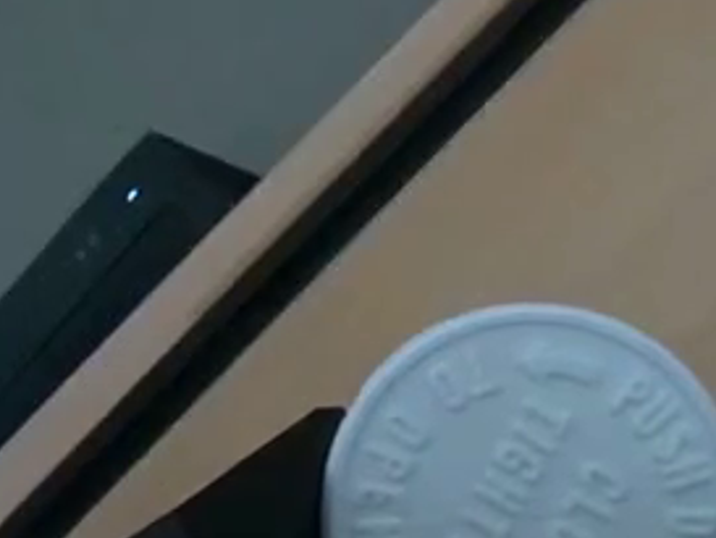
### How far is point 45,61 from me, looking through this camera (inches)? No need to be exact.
48 in

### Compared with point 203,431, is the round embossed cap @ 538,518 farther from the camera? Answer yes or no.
no

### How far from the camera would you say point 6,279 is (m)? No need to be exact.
1.19 m

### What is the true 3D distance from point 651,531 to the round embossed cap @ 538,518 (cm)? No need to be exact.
1 cm

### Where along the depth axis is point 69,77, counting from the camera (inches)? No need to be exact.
48 in

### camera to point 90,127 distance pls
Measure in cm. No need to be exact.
120 cm

